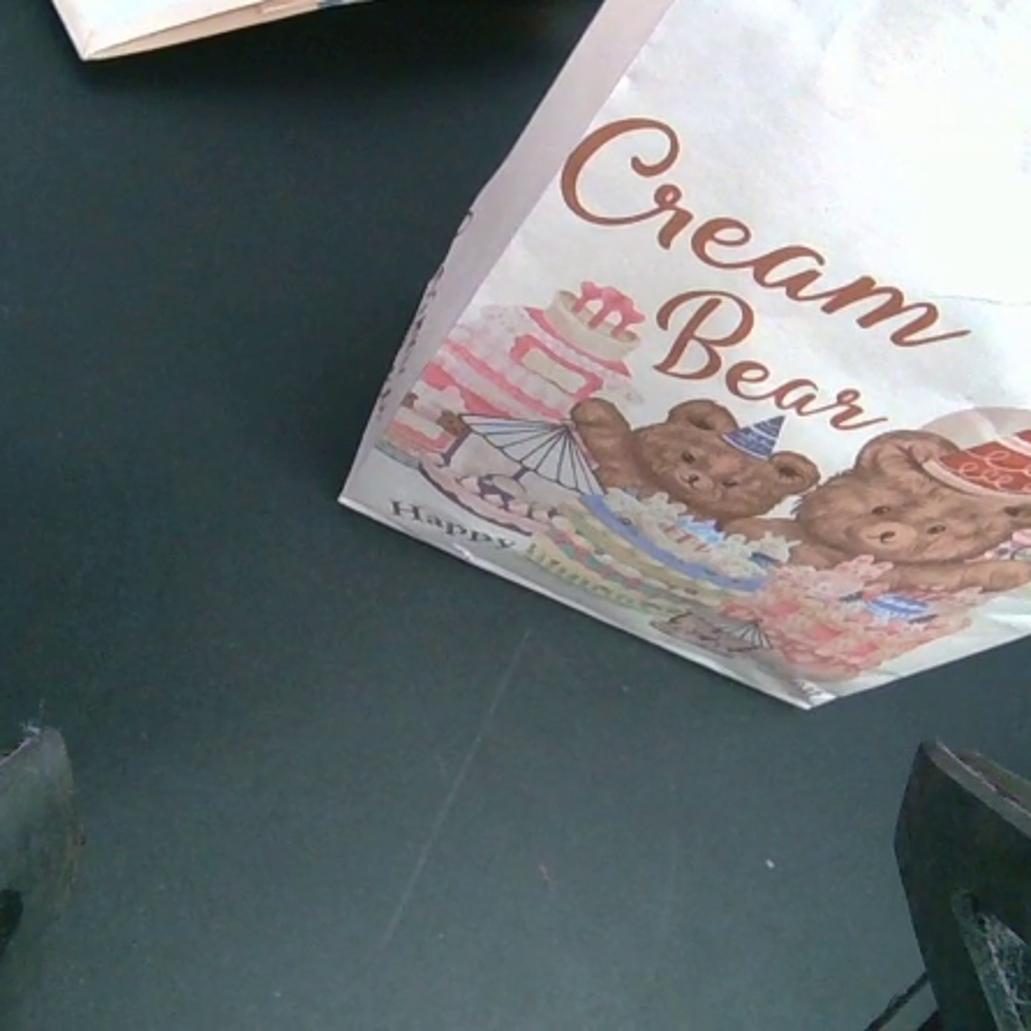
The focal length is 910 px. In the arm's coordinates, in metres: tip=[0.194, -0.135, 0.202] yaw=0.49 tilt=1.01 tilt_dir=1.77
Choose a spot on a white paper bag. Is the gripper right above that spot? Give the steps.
White paper bag: at (810, 366)
Going straight down, the gripper lands at: (199, 900)
Error right in the picture ~ 0.090 m
Error up in the picture ~ 0.103 m
Picture right, in the arm's axes = (cos(yaw), sin(yaw)) = (cos(0.49), sin(0.49)) = (0.882, 0.471)
Picture up, in the arm's axes = (-sin(yaw), cos(yaw)) = (-0.471, 0.882)
Move = error right * picture right + error up * picture up = 0.090 * (0.882, 0.471) + 0.103 * (-0.471, 0.882) = (0.031, 0.133) m
New position = tip + move = (0.194, -0.135) + (0.031, 0.133) = (0.225, -0.002) m
Length of the move = sqrt(0.031**2 + 0.133**2) = 0.137 m
Lined up (within 0.02 m)? 0.137 >= 0.02, so no
